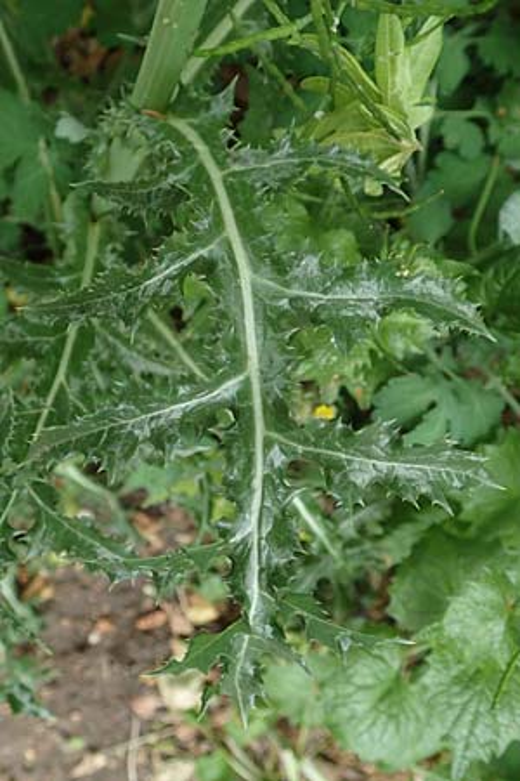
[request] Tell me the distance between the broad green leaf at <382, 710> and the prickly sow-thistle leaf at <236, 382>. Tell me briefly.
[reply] Approximately 255 millimeters.
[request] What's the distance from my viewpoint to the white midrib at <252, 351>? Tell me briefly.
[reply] 599 millimeters, roughly.
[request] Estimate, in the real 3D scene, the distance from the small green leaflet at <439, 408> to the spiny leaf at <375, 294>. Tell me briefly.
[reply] Somewhere around 166 millimeters.
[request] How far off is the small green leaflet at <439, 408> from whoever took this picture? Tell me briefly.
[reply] Roughly 746 millimeters.
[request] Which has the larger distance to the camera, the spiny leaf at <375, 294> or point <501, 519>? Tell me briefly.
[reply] Point <501, 519>.
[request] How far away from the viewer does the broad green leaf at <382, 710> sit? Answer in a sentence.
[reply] The camera is 797 millimeters from the broad green leaf at <382, 710>.
